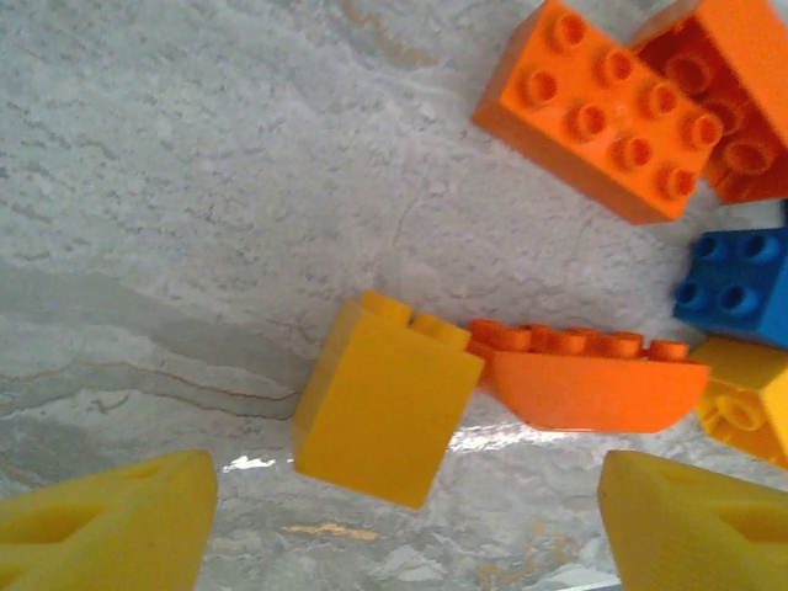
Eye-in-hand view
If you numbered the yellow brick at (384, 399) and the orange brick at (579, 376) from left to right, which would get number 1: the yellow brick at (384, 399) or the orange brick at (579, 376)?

the yellow brick

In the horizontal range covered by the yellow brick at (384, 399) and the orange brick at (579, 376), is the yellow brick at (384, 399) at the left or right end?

left

